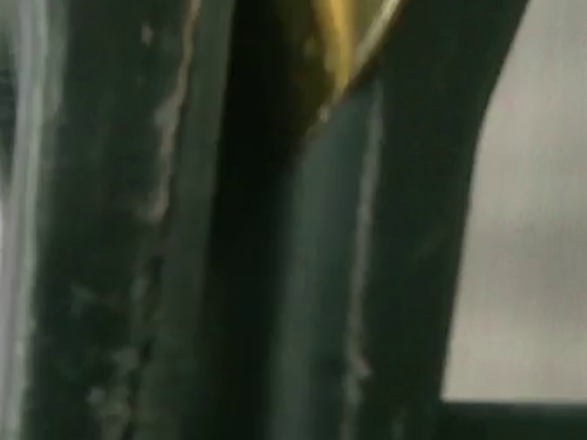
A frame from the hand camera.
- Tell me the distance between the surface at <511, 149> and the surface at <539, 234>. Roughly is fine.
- Just about 5 centimetres.
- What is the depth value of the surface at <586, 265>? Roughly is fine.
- The camera is 36 centimetres from the surface at <586, 265>.
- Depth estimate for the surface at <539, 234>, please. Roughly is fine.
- Close to 38 centimetres.
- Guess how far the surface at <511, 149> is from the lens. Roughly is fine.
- Approximately 40 centimetres.
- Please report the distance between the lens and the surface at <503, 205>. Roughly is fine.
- Roughly 40 centimetres.
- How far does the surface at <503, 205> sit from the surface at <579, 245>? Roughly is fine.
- About 5 centimetres apart.
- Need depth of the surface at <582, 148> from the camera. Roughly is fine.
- 37 centimetres.
